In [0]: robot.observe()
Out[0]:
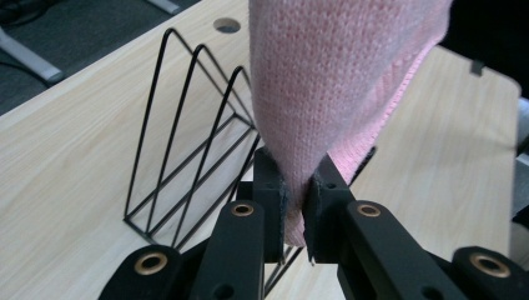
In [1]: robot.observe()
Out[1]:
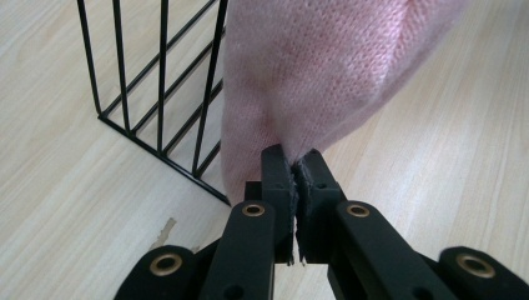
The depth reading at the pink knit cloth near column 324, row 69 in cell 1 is 9.8 centimetres.
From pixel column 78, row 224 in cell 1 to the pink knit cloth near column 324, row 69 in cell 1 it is 20.3 centimetres.
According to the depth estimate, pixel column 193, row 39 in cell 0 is 45.8 centimetres from the camera.
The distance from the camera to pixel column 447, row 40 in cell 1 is 26.9 centimetres.
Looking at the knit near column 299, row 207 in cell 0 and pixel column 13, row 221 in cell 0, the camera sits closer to the knit near column 299, row 207 in cell 0.
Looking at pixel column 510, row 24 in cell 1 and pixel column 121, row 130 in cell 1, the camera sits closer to pixel column 121, row 130 in cell 1.
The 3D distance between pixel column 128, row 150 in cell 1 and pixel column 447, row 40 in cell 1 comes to 31.5 centimetres.
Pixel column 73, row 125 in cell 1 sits 22.1 centimetres from the camera.
